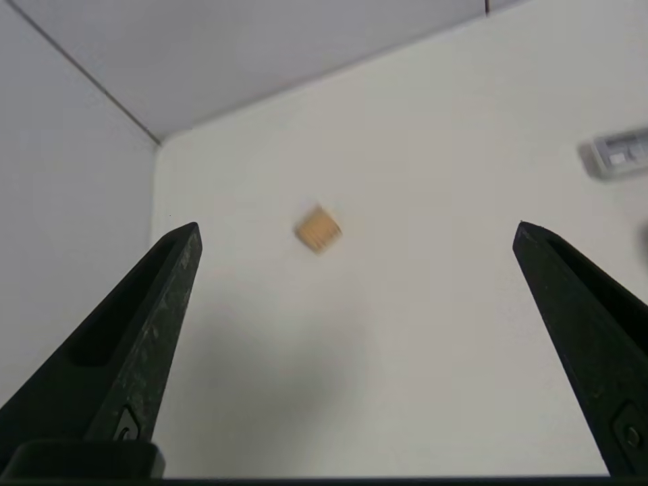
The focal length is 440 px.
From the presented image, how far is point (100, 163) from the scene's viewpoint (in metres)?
0.445

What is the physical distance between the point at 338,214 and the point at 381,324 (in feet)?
0.373

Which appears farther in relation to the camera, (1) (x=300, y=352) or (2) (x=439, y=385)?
(1) (x=300, y=352)

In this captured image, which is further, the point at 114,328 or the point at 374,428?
the point at 374,428

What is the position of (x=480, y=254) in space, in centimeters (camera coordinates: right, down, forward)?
(12.5, 0.9, 34.8)

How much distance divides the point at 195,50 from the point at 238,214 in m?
0.179

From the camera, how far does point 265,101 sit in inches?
20.10

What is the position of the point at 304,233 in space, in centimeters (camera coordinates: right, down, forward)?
(-1.8, -0.9, 39.4)

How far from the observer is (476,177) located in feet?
1.238

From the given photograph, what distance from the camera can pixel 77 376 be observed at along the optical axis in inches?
2.76

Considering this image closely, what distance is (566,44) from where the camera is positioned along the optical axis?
15.81 inches

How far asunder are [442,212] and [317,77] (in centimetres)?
23.1

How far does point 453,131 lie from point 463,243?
0.376ft

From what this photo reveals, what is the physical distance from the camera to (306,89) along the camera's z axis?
49.4 centimetres

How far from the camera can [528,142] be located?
375 millimetres

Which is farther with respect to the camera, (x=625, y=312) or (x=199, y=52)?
(x=199, y=52)

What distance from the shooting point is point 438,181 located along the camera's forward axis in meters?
0.389

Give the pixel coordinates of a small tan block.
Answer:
[318, 230]
